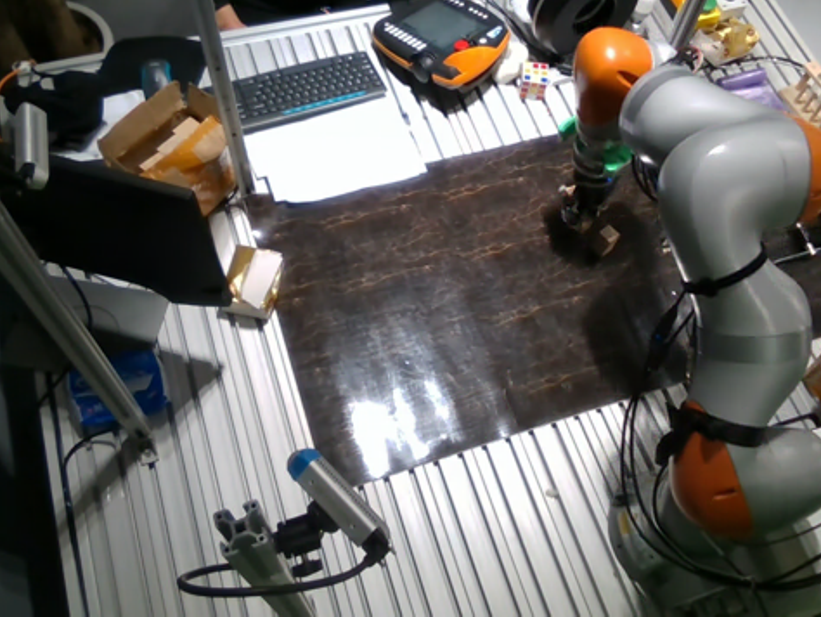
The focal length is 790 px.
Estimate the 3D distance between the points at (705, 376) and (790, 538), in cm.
23.1
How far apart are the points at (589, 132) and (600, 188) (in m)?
0.15
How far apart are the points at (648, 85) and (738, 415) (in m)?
0.46
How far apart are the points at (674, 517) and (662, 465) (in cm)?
6.6
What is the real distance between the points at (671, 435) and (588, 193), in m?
0.59
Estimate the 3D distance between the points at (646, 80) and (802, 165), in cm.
28.7
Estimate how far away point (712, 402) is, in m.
0.96
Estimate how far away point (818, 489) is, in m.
0.98
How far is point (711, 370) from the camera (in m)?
0.97
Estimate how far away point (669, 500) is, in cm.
100.3
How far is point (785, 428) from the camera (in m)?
1.01
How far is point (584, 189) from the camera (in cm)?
146.1
